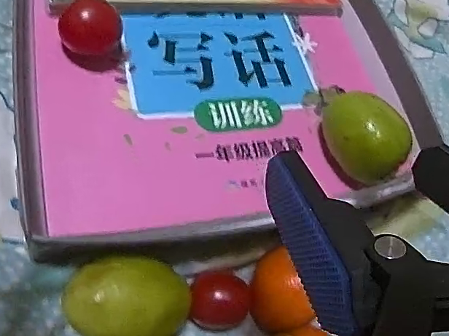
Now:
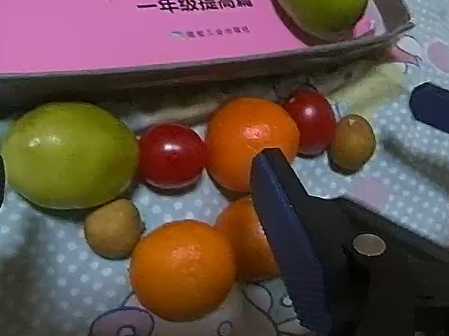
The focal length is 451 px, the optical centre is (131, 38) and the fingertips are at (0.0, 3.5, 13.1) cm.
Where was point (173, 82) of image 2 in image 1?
[227, 235]
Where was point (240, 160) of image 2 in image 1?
[282, 304]
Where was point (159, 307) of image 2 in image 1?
out of view
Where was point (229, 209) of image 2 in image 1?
out of view
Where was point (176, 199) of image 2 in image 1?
[219, 335]
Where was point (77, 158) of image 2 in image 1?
[137, 313]
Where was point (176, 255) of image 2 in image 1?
out of view
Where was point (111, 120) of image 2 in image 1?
[166, 270]
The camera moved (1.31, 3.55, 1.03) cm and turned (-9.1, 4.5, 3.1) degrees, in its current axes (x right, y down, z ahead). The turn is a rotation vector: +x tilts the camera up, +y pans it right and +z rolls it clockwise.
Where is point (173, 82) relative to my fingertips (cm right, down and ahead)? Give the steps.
Same point in image 1: (227, 235)
Lens distortion: too large to triangulate
Depth by eye: about 17.6 cm
Right of the camera = (x - centre x) * depth / focal length = (173 - 131) * 17.6 / 451 = 1.6 cm
Down from the camera = (y - centre y) * depth / focal length = (82 - 38) * 17.6 / 451 = 1.7 cm
Offset = (right, down, depth) - fingertips = (1.6, 1.7, 17.6) - (0.0, 3.5, 13.1) = (1.6, -1.8, 4.5) cm
Between the fingers? no
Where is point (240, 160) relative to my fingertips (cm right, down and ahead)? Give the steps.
Same point in image 1: (282, 304)
Lens distortion: too large to triangulate
Depth by eye: about 17.1 cm
Right of the camera: about 4.3 cm
Down from the camera: about 4.9 cm
Offset = (right, down, depth) - fingertips = (4.3, 4.9, 17.1) - (0.0, 3.5, 13.1) = (4.3, 1.4, 4.0) cm
Between the fingers? no
